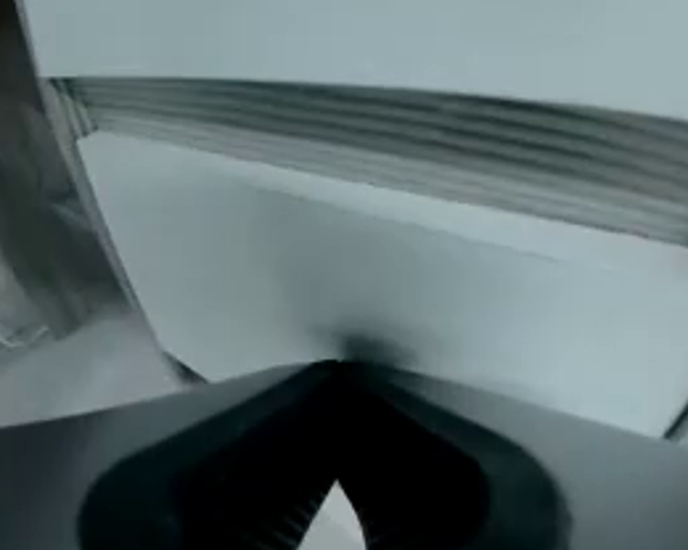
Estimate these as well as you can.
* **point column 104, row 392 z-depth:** 68 centimetres
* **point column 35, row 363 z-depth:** 72 centimetres
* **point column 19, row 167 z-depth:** 57 centimetres
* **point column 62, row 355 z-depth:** 73 centimetres
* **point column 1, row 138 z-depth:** 52 centimetres
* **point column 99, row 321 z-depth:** 80 centimetres
